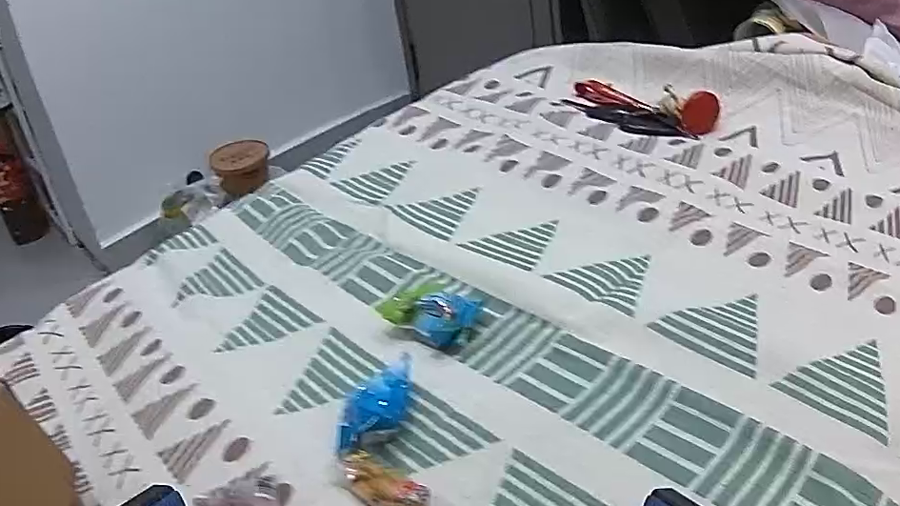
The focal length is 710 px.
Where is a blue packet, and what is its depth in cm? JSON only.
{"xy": [377, 408], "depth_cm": 36.4}
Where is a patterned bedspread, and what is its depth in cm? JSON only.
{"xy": [848, 317], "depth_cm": 36.7}
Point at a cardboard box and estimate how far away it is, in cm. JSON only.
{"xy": [17, 476], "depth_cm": 31.7}
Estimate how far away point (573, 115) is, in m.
0.646
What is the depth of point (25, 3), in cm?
115.8
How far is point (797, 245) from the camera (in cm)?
43.8
